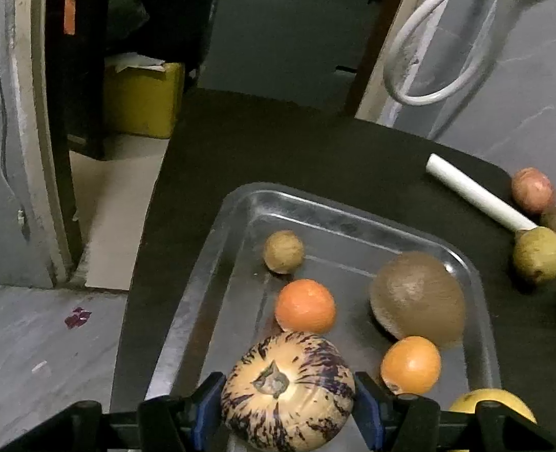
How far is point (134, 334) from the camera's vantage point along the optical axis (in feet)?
0.633

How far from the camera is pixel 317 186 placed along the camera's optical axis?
0.334 metres

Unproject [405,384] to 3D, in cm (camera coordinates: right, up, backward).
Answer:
(6.8, -8.3, -18.2)

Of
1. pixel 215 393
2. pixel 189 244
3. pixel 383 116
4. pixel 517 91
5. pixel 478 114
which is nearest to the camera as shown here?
pixel 215 393

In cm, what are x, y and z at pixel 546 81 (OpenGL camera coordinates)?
(40.0, 24.2, -44.6)

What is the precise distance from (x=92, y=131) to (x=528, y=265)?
151.3cm

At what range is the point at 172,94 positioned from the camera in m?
1.488

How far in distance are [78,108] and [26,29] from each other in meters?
0.828

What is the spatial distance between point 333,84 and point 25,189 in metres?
0.883

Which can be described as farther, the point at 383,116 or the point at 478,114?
the point at 383,116

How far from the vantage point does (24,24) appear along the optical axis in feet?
1.739

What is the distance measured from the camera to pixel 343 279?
0.259 m

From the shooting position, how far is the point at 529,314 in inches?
11.27

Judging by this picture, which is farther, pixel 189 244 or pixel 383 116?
pixel 383 116

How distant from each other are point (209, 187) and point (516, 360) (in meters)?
0.281

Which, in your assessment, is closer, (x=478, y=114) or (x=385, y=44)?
(x=478, y=114)

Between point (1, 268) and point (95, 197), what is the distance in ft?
1.535

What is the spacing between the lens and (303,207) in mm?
288

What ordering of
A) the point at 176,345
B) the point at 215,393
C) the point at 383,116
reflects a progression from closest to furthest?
1. the point at 215,393
2. the point at 176,345
3. the point at 383,116

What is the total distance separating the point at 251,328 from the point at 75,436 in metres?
0.146

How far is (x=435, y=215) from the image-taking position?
354mm

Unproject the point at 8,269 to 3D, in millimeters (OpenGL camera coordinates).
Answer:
(-801, -92, -921)

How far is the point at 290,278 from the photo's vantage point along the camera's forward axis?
248mm
